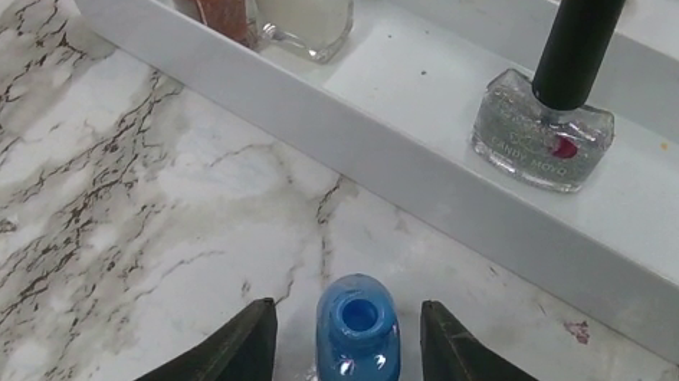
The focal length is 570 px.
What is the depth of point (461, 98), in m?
0.207
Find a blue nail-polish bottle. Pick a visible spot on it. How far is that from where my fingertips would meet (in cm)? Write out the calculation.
Where the fingertips would meet: at (347, 315), depth ≈ 14.9 cm
Blue nail-polish bottle: at (357, 317), depth ≈ 12.8 cm
Ahead = object depth - fingertip depth = 12.8 - 14.9 = -2.1 cm
Right of the fingertips ≈ 0.3 cm
Down from the fingertips ≈ -0.2 cm
Distance = √(ahead² + right² + down²) = √((-2.1)² + 0.3² + (-0.2)²) = 2.1 cm
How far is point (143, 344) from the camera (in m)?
0.164
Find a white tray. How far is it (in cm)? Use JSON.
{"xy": [666, 250], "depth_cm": 18.4}
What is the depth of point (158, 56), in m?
0.200
